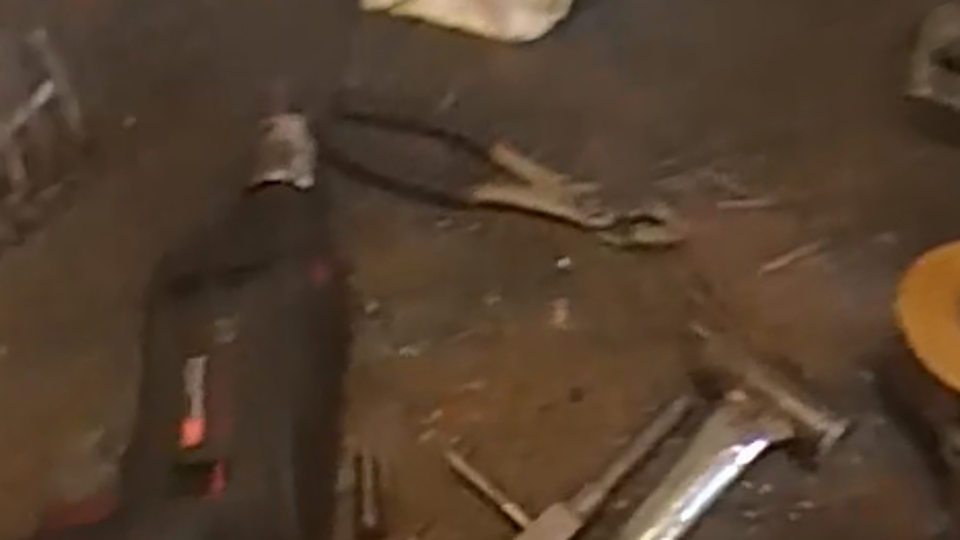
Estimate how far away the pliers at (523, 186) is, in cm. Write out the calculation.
Edges: (320, 134), (678, 225)
Actual size parallel to the image plane ≈ 19.9 cm
Size in the image = √((678 - 320)² + (225 - 134)²) = 369 px
Focal length ≈ 1190 px
Distance from the camera = focal length × actual size / size in the image = 1190 × 19.9 / 369 = 64.2 cm
